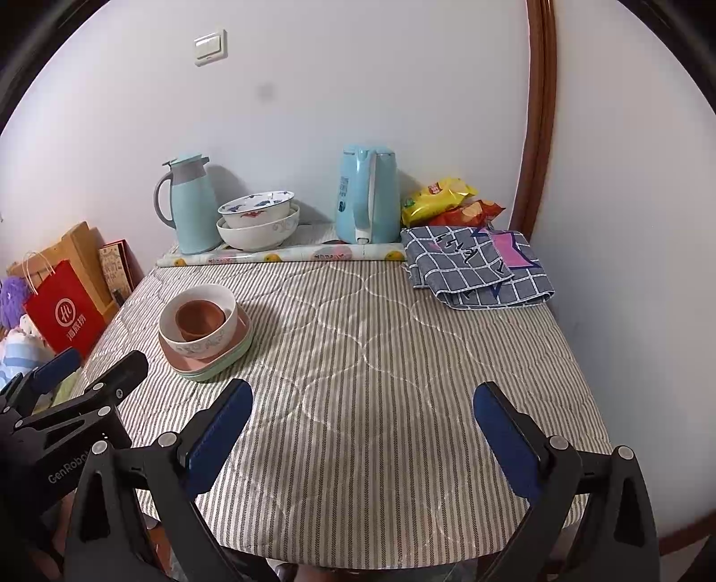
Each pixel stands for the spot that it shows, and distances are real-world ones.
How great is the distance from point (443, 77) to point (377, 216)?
39.5 cm

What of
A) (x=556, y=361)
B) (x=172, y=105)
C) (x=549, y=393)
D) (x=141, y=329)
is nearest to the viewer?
(x=549, y=393)

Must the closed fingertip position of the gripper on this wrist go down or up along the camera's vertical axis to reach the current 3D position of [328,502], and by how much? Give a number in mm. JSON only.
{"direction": "down", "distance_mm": 164}

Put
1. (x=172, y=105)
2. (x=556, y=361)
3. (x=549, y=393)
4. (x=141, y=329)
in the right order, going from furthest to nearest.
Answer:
(x=172, y=105) > (x=141, y=329) > (x=556, y=361) > (x=549, y=393)

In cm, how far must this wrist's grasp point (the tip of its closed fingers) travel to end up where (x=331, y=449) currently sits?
19.2

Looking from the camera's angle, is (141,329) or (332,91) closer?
(141,329)

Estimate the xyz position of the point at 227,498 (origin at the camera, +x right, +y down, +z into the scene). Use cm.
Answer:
(-14.7, 20.9, 21.6)

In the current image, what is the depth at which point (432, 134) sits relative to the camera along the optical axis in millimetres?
557

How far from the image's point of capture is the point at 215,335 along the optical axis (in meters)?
0.308

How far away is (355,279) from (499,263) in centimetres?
27.5

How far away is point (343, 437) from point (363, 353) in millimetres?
126

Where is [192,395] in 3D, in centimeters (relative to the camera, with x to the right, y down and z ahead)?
(-23.6, 12.3, 31.1)

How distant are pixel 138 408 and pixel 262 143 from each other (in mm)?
617

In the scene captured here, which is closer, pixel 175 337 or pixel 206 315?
pixel 175 337

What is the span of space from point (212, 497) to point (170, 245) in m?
0.784

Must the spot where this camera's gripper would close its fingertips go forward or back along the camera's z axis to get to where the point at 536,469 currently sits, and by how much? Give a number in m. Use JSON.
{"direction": "back", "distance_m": 0.070}

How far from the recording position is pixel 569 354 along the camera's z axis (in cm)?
36.1

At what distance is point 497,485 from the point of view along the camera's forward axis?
229mm

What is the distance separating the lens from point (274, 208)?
1.701 feet

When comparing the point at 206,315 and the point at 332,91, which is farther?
the point at 332,91

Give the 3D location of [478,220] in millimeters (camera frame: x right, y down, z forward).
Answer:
(224, -166, 488)

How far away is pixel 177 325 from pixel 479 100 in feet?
2.513

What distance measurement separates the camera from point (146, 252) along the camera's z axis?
0.716 m

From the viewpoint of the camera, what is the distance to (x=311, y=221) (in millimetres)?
698

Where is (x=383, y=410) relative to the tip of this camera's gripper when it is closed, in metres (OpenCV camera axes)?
(0.022, 0.088, 0.180)

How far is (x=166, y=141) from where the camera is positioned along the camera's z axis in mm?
507

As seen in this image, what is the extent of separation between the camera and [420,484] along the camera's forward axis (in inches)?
9.48
